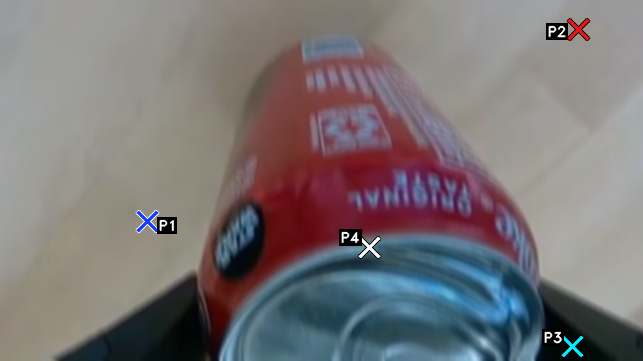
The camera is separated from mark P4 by 6.8cm.
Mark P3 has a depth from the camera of 7.7cm.
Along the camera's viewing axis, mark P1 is 19.7cm out.
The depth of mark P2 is 19.0cm.
